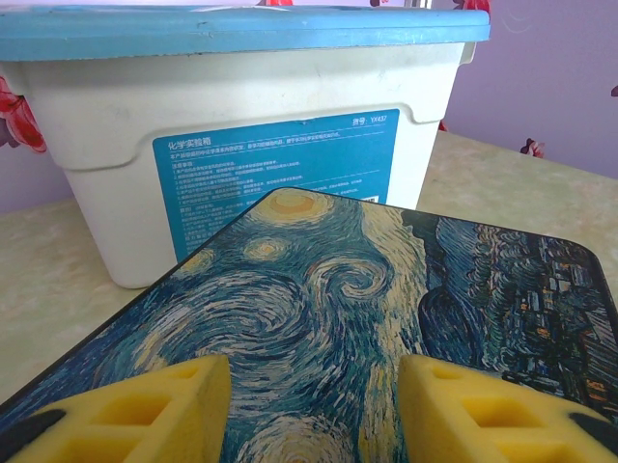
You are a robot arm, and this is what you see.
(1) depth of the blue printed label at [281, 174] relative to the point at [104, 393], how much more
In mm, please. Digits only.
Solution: 206
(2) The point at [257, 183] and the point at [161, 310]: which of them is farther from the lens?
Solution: point at [257, 183]
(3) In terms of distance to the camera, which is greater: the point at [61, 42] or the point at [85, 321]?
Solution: point at [85, 321]
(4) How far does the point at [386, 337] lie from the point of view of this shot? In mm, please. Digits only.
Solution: 134
